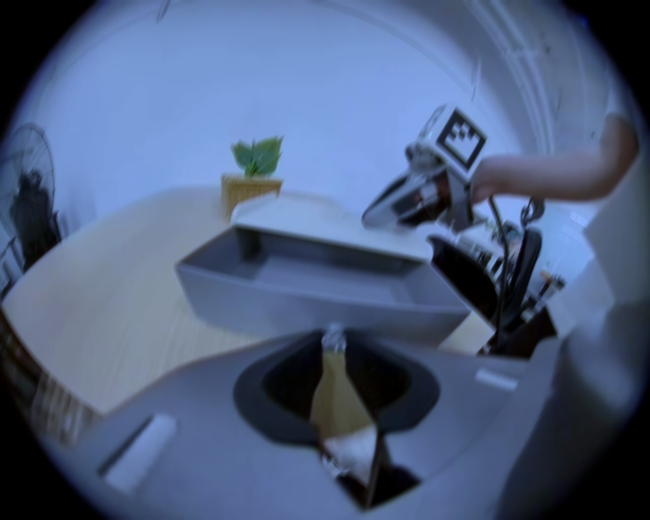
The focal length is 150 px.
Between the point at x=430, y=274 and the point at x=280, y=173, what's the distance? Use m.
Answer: roughly 0.92m
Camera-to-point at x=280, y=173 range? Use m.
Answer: Somewhere near 0.81m.
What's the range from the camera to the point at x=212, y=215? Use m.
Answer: It's 0.33m away.
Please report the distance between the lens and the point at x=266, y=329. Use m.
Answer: Approximately 0.10m.
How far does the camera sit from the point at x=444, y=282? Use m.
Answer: 0.12m.
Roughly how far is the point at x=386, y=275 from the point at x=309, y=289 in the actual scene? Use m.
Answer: That's roughly 0.12m.
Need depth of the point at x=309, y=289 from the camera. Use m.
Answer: Depth: 0.17m.
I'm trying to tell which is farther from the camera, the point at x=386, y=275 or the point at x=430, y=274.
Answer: The point at x=386, y=275 is the farther one.
